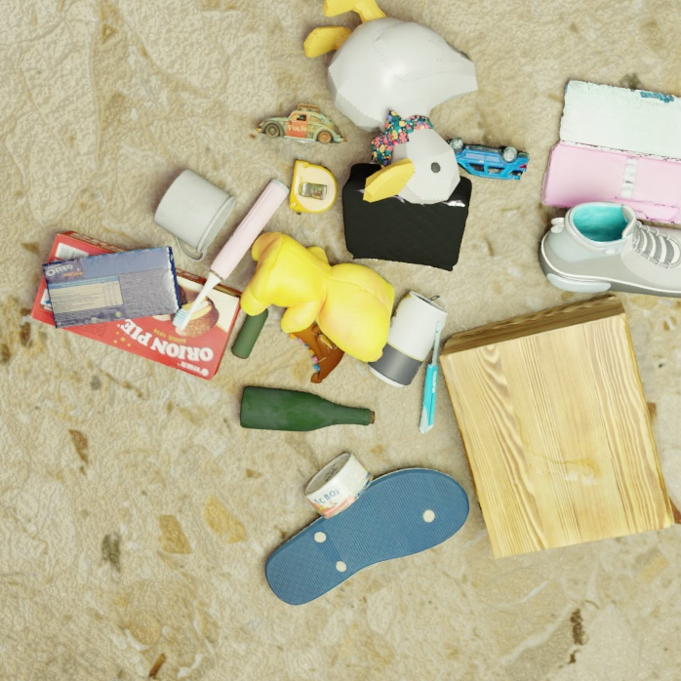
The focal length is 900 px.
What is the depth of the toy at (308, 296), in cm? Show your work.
Edge pixels: (251, 251), (393, 305)
Actual size: about 18.7 cm
Size in pixels = sqrt((393 - 251)^2 + (305 - 251)^2) = 152 px
Depth = focal length * actual size / size in pixels = 900 * 18.7 / 152 = 110.7 cm
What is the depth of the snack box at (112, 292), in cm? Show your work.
Edge pixels: (47, 294), (176, 278)
Actual size: about 15.6 cm
Size in pixels = sqrt((176 - 47)^2 + (294 - 278)^2) = 130 px
Depth = focal length * actual size / size in pixels = 900 * 15.6 / 130 = 108.0 cm
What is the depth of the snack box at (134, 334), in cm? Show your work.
Edge pixels: (40, 278), (228, 343)
Actual size: about 25.0 cm
Size in pixels = sqrt((228 - 40)^2 + (343 - 278)^2) = 199 px
Depth = focal length * actual size / size in pixels = 900 * 25.0 / 199 = 113.1 cm
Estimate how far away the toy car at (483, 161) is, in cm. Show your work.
Edge pixels: (449, 145), (529, 159)
Actual size: about 10.1 cm
Size in pixels = sqrt((529 - 449)^2 + (159 - 145)^2) = 81 px
Depth = focal length * actual size / size in pixels = 900 * 10.1 / 81 = 112.2 cm
